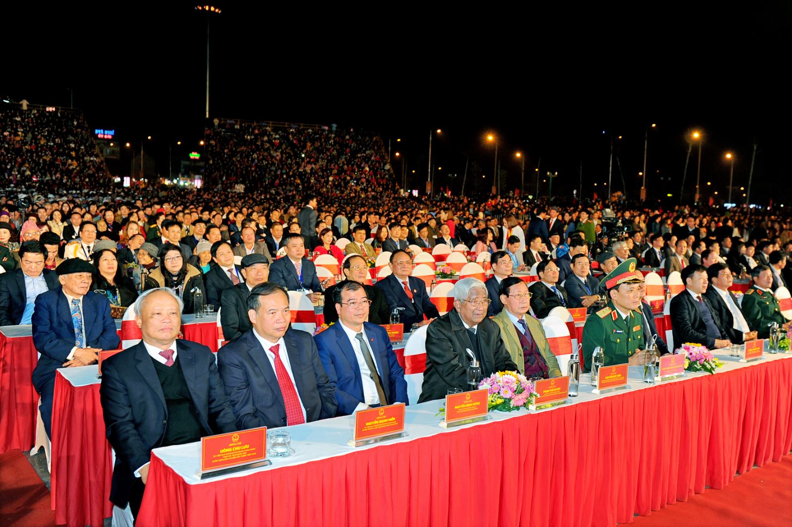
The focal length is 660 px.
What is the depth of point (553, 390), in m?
3.488
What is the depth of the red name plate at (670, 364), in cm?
412.9
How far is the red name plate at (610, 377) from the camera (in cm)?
380.9
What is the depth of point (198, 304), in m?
6.211
